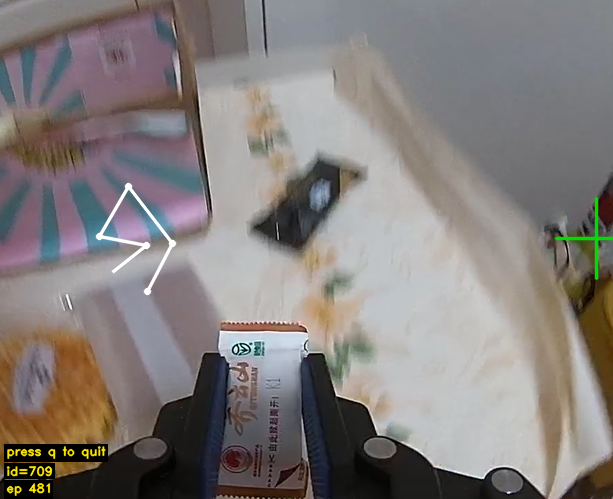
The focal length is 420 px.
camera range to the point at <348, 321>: 23.5cm
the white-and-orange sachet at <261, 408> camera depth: 11.0cm
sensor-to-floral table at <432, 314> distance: 23.9cm
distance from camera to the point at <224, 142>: 34.2cm
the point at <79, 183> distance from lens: 21.9cm
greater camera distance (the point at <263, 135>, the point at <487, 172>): the point at <487, 172>
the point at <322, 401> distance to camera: 9.2cm
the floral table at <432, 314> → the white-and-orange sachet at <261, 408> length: 15.5cm
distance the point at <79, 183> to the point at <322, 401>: 20.0cm
